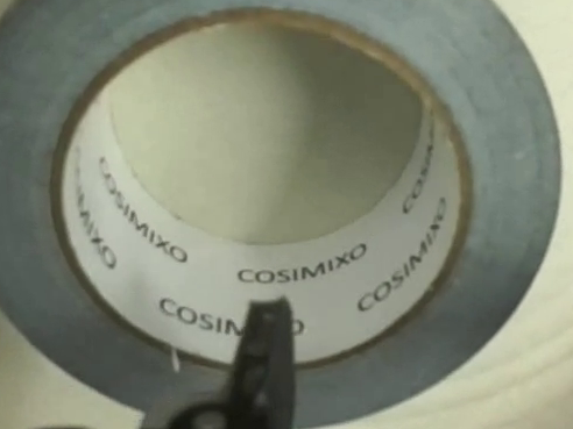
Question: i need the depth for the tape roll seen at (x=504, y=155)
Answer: About 160 mm from the camera.

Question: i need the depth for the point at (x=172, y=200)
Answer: About 227 mm from the camera.

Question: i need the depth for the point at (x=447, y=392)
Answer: About 258 mm from the camera.

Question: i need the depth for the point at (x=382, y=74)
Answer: About 210 mm from the camera.

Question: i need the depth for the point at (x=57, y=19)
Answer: About 149 mm from the camera.

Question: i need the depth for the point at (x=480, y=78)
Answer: About 153 mm from the camera.

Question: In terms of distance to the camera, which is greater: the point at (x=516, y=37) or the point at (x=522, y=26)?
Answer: The point at (x=522, y=26) is further.

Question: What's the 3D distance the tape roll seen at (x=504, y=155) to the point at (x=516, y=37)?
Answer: approx 22 mm

